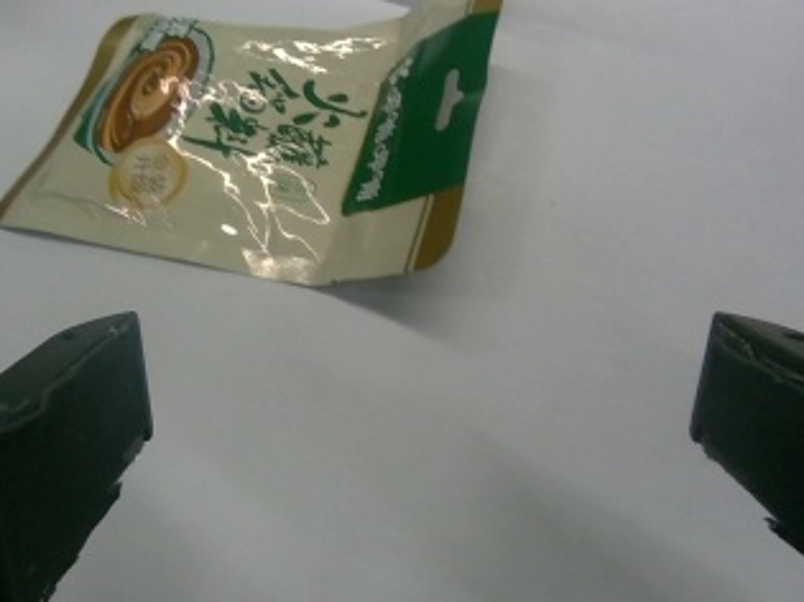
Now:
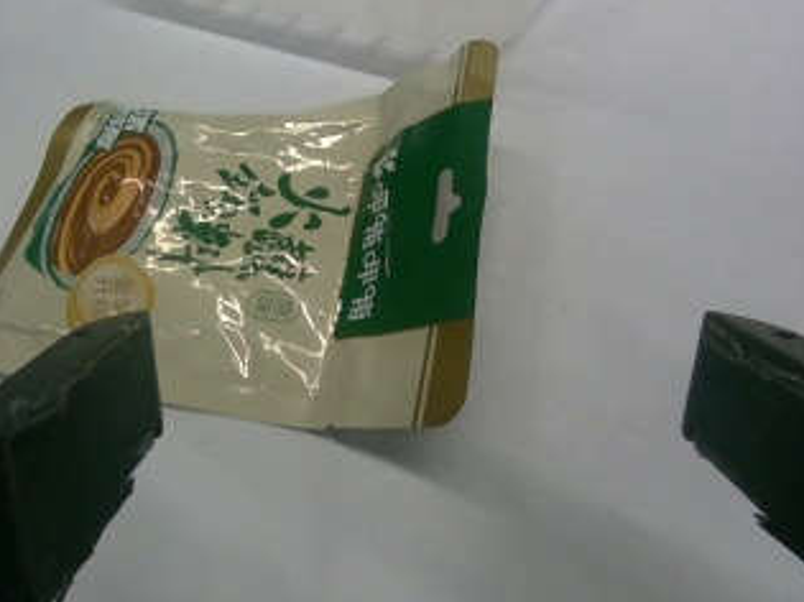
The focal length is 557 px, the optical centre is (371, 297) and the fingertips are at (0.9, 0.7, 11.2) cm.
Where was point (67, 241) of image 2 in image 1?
[112, 125]
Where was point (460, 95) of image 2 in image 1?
[472, 7]
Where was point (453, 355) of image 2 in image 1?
[443, 213]
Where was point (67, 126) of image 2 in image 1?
[114, 34]
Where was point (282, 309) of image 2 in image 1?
[299, 190]
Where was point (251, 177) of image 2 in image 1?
[279, 80]
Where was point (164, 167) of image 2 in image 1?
[202, 66]
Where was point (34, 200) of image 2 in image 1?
[83, 94]
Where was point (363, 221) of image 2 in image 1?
[377, 121]
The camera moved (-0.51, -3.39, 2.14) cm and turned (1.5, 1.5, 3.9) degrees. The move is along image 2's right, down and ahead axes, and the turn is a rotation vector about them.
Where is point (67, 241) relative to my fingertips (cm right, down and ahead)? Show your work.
In image 1: (112, 125)
Lens distortion: small
With the camera's turn undone = (112, 125) rotated by (-1.5, -1.5, -3.9) degrees = (85, 157)
Shift in y = 157 - 241 = -84 px
Pixels from centre = 157 - 297 = -140 px
Depth = (focal length * move down - pixels from centre * move ahead) / shift = (557 * (-3.39) - (-140) * 2.14) / (-84) = (-1888.23 - (-299.6)) / (-84) = -1588.63 / (-84) = 18.9 cm
Right of the camera = (x - centre x) * depth / focal length = (67 - 371) * 18.9 / 557 = -10.3 cm
Down from the camera = (y - centre y) * depth / focal length = (241 - 297) * 18.9 / 557 = -1.9 cm
From the fingertips = (right, down, depth) - fingertips = (-10.3, -1.9, 18.9) - (0.9, 0.7, 11.2) = (-11.2, -2.6, 7.7) cm
Would closing now pinch that exact spot? no
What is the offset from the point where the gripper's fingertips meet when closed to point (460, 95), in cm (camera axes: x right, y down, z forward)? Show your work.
In image 1: (472, 7)
Lens distortion: small
With the camera's turn undone = (472, 7) rotated by (-1.5, -1.5, -3.9) degrees = (437, 21)
Shift in y = 21 - 95 = -74 px
Pixels from centre = 21 - 297 = -276 px
Depth = (focal length * move down - pixels from centre * move ahead) / shift = (557 * (-3.39) - (-276) * 2.14) / (-74) = (-1888.23 - (-590.64)) / (-74) = -1297.59 / (-74) = 17.5 cm
Right of the camera = (x - centre x) * depth / focal length = (460 - 371) * 17.5 / 557 = 2.8 cm
Down from the camera = (y - centre y) * depth / focal length = (95 - 297) * 17.5 / 557 = -6.3 cm
From the fingertips = (right, down, depth) - fingertips = (2.8, -6.3, 17.5) - (0.9, 0.7, 11.2) = (1.9, -7.0, 6.3) cm
Would closing now pinch that exact spot? no
